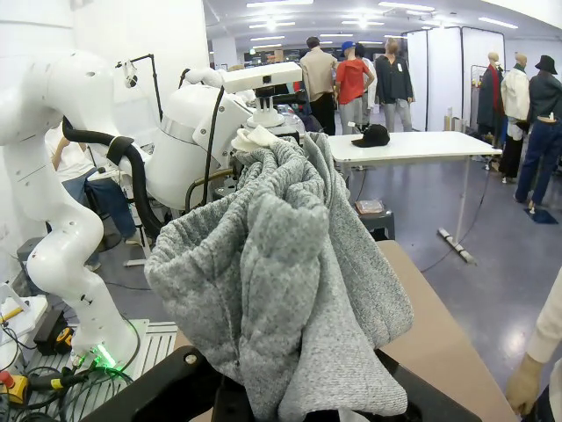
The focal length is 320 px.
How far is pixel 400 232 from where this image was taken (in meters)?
2.58

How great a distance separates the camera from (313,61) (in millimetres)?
3722

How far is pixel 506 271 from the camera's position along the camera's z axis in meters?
1.90

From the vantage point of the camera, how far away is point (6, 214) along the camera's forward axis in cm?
199.7

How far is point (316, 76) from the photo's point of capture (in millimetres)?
3788

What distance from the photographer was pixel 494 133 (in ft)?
11.07

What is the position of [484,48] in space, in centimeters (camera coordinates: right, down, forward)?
(336.8, -284.2, 394.6)

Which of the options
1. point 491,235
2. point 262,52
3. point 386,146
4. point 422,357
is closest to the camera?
point 422,357

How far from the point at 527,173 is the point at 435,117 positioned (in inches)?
117.50

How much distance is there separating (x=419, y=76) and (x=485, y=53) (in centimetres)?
154.0

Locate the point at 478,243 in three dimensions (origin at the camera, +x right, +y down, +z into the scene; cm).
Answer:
(161.7, 19.1, 226.0)

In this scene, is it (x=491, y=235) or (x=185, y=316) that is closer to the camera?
(x=185, y=316)

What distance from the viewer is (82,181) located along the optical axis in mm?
2299

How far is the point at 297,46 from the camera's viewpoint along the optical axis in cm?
540.3

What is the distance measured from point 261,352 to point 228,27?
6107 millimetres

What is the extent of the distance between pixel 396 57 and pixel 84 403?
4.70m

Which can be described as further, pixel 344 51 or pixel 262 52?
pixel 262 52

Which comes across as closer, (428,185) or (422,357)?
(422,357)

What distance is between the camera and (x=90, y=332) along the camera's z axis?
2.147ft

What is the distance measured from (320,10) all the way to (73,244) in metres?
5.90

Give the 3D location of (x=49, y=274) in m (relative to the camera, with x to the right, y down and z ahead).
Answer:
(-0.461, 0.108, 0.511)

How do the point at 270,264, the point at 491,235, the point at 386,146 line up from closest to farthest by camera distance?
the point at 270,264 → the point at 386,146 → the point at 491,235

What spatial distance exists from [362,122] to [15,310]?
3.89 meters
